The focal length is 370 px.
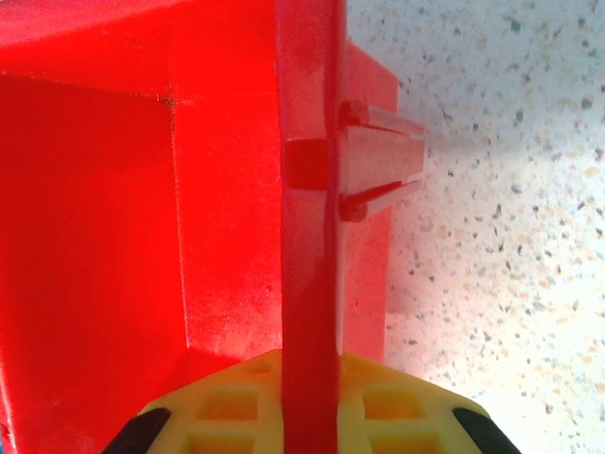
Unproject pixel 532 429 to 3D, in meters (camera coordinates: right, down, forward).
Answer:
(0.093, 0.081, 0.149)

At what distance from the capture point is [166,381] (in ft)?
0.552

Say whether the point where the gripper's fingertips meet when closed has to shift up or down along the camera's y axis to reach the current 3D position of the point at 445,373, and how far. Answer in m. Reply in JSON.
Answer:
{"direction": "down", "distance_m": 0.027}

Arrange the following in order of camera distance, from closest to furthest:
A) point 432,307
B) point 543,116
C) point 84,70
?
point 84,70, point 543,116, point 432,307

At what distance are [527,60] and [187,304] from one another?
0.559 ft

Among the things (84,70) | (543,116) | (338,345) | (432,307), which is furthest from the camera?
(432,307)

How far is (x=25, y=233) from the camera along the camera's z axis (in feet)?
0.373

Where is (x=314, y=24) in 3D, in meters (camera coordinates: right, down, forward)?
(0.002, -0.031, 0.054)

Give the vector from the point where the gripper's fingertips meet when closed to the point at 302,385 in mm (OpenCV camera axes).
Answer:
(-2, -8, -28)

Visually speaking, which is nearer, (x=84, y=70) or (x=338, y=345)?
(x=338, y=345)

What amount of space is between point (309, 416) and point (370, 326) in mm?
60

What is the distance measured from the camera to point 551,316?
0.140m

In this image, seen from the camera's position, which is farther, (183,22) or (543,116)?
(543,116)

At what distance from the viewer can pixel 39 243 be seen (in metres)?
0.117

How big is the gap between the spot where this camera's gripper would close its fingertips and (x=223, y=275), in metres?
0.082

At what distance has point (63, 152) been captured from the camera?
0.392ft

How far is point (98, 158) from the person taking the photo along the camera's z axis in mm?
130

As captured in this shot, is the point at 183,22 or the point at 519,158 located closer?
the point at 183,22

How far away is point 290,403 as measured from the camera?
65mm

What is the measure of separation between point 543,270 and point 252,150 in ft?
0.396

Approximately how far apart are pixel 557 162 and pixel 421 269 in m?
0.063

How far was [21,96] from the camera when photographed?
0.108m

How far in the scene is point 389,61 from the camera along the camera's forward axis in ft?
0.489

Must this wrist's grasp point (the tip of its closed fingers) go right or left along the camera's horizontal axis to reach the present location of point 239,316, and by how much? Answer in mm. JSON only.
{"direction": "left", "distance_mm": 30}

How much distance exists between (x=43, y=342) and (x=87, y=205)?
0.048 metres

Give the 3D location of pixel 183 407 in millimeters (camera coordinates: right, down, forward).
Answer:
(-21, 30, 63)

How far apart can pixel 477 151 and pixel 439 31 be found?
0.048 m
